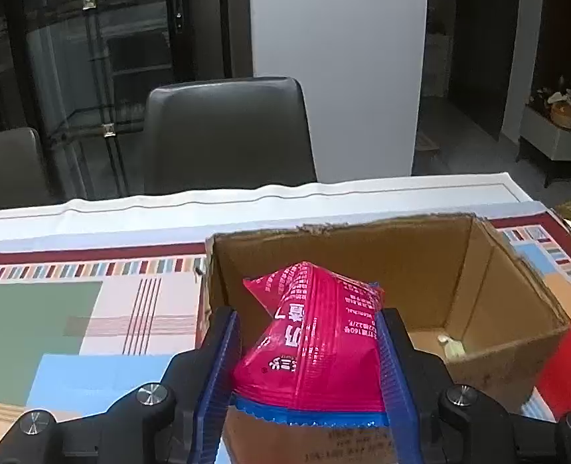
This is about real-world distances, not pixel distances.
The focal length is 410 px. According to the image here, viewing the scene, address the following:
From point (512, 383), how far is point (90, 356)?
1.318 ft

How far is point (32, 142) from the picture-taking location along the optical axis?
716 millimetres

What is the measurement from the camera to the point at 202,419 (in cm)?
7.3

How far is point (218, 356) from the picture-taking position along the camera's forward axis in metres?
0.09

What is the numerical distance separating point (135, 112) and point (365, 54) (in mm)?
875

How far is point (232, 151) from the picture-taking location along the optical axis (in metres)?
0.90

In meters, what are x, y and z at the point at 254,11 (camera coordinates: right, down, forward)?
(-0.104, -0.692, 1.154)

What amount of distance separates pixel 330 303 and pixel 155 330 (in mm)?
367

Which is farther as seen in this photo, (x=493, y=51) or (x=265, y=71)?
(x=493, y=51)

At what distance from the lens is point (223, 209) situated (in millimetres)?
633

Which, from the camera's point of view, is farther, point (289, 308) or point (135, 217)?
point (135, 217)

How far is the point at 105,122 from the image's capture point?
57.26 inches

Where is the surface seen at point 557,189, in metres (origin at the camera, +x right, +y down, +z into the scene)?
(1.607, -0.239, 2.026)

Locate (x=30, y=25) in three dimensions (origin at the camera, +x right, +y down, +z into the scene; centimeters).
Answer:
(-97.8, -76.3, 118.0)

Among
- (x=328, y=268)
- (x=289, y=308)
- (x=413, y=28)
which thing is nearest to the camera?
(x=289, y=308)

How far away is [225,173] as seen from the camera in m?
0.91

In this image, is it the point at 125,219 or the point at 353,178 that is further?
the point at 353,178

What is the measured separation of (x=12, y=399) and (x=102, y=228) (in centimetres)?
31.9

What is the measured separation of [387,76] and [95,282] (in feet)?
3.86

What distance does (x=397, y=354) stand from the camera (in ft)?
0.30

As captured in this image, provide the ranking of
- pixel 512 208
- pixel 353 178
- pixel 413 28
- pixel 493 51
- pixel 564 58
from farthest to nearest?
pixel 493 51
pixel 564 58
pixel 353 178
pixel 413 28
pixel 512 208

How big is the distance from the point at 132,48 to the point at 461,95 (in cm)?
281.1

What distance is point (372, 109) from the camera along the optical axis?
1379 mm
